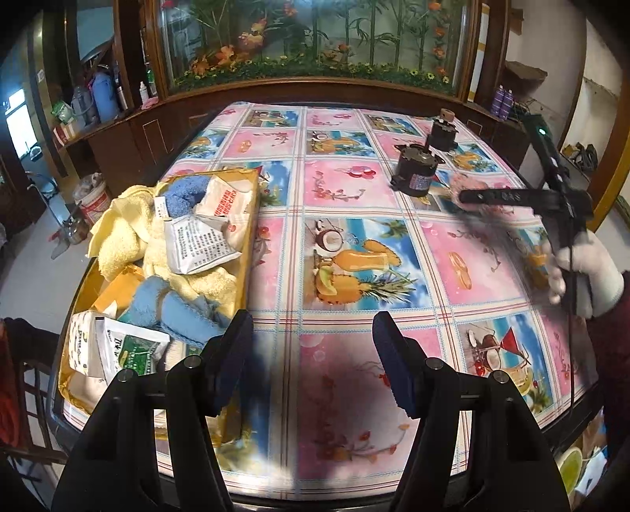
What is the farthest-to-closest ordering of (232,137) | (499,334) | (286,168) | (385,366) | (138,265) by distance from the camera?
1. (232,137)
2. (286,168)
3. (138,265)
4. (499,334)
5. (385,366)

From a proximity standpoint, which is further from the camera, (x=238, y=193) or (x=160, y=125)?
(x=160, y=125)

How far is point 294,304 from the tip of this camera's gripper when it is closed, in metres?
0.089

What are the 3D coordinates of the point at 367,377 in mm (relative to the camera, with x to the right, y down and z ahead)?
(44, 96, 174)

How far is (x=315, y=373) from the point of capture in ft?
0.582

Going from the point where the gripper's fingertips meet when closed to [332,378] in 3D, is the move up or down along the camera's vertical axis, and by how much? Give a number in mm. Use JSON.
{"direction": "down", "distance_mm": 60}

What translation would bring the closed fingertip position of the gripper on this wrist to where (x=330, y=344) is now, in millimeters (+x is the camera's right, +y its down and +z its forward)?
(15, 37, 63)

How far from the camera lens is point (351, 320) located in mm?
208

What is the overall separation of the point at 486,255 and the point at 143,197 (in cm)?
43.1

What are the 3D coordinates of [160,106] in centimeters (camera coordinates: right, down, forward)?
(-87.8, -87.4, 100.1)

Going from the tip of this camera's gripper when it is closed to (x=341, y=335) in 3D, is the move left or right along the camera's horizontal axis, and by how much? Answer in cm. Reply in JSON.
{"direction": "right", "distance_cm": 2.6}

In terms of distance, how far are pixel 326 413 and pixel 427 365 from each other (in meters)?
0.119

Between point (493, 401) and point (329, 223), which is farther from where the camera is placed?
point (329, 223)

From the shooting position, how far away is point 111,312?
15.2cm

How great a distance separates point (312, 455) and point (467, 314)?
0.639 feet

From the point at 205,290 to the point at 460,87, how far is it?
1.672 metres

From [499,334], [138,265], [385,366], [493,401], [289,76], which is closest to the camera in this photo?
[493,401]

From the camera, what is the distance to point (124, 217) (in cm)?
20.1

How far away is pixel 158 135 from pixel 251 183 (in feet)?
4.462

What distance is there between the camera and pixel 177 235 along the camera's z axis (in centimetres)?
19.6

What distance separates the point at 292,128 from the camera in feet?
1.567

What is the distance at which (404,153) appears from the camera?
30.3 cm

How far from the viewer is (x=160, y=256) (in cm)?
18.3

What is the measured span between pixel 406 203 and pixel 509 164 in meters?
0.401

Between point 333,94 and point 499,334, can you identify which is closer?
point 499,334

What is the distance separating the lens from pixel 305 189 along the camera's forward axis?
327mm

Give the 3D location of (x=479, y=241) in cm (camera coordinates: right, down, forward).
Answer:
(22.9, -2.2, 27.5)
